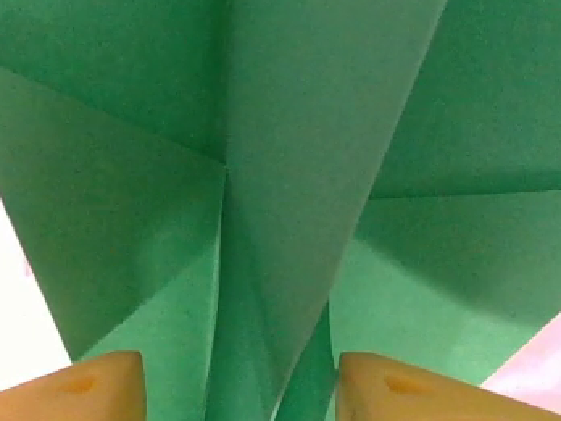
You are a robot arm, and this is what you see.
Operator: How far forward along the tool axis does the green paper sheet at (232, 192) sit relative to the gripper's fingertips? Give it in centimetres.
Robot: 0.8 cm.
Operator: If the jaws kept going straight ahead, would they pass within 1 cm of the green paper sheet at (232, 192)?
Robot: Nope.
